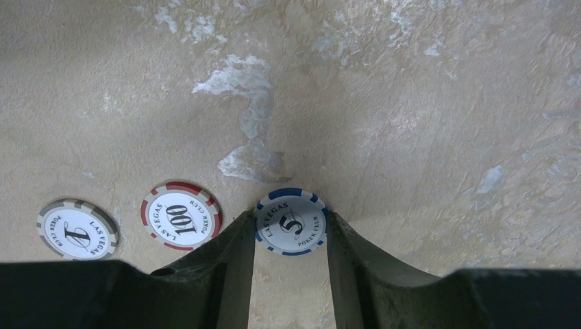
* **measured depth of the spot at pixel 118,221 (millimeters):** 153
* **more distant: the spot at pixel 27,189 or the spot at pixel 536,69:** spot at pixel 27,189
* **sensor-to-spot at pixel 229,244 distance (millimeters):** 97
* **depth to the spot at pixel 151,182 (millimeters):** 144
